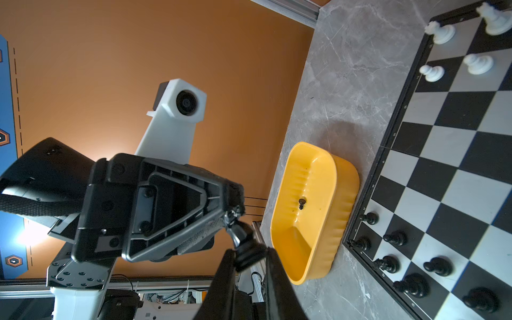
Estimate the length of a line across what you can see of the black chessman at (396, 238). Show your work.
Actual span ~ 2.6 cm
Endpoints: (383, 238), (406, 238)
Apparent span = 406 - 383 = 23 px
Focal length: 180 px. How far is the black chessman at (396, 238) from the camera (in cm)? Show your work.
Depth = focal length * actual span / apparent span = 180 * 2.6 / 23 = 20.3 cm
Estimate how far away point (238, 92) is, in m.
0.601
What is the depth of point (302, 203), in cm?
43.8
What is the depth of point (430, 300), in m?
0.186
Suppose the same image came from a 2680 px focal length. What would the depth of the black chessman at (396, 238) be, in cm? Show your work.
Depth = focal length * actual span / apparent span = 2680 * 2.6 / 23 = 303.0 cm
